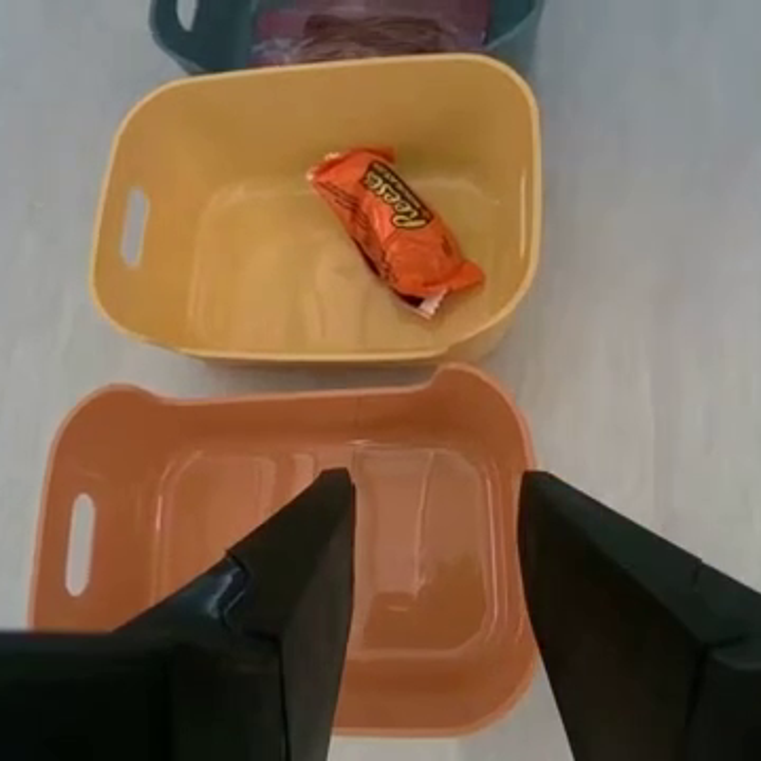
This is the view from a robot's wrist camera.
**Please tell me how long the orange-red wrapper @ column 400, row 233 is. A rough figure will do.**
About 3 inches.

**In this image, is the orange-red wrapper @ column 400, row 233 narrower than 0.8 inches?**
No.

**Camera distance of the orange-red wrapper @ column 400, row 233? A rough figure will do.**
About 10 inches.

